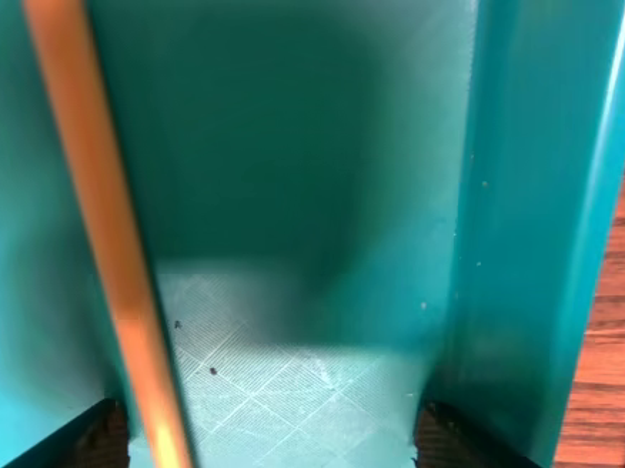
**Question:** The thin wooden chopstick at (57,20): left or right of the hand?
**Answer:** left

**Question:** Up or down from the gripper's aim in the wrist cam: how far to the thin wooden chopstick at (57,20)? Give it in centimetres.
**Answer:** up 7.4 cm

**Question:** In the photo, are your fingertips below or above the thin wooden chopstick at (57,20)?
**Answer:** below

